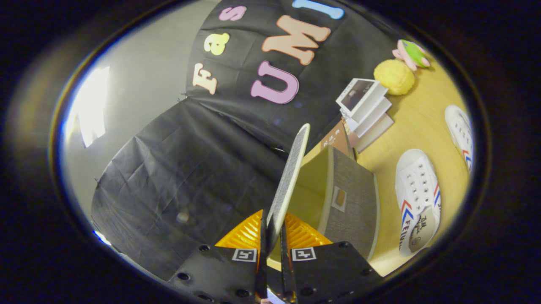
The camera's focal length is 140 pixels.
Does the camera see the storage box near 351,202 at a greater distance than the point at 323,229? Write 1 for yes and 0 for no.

1

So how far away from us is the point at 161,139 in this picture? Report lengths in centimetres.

~79.5 centimetres

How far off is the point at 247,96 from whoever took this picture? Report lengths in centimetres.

~97.2 centimetres

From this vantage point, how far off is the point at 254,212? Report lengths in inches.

~30.1 inches

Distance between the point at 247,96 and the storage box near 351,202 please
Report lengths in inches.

~41.7 inches

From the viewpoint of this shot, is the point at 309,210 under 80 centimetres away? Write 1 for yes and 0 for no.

1

